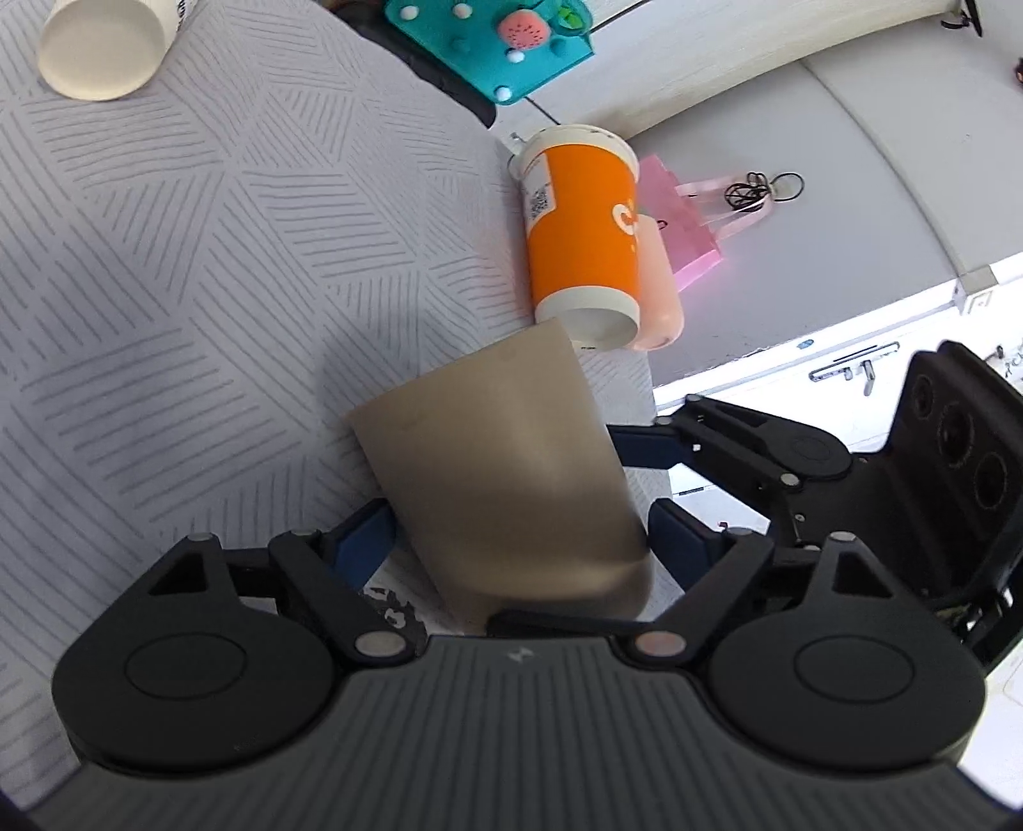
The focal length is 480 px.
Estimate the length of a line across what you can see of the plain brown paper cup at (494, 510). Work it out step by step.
True span ≈ 6.4 cm
Opposite edges: (412, 547), (617, 457)
Span in pixels = sqrt((617 - 412)^2 + (547 - 457)^2) = 224 px
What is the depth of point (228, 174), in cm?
13.0
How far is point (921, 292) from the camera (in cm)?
60.0
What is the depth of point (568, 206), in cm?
25.5
